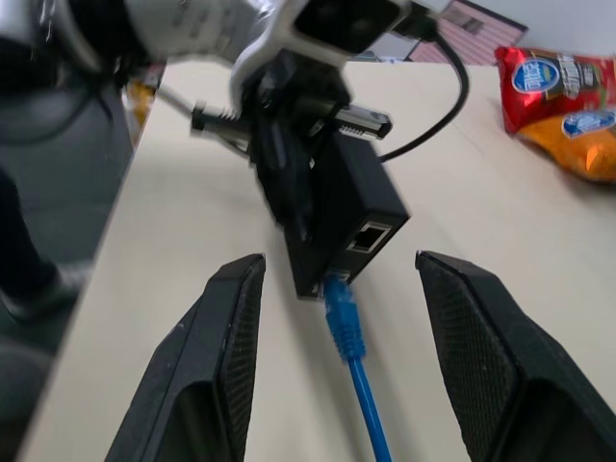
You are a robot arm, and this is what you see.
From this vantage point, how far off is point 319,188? About 17.5 cm
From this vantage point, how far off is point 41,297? About 90.2 cm
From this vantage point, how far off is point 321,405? About 20.4 cm
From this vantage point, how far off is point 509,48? About 50.8 cm
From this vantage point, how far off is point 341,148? About 16.6 cm
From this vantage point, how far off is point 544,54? About 49.0 cm
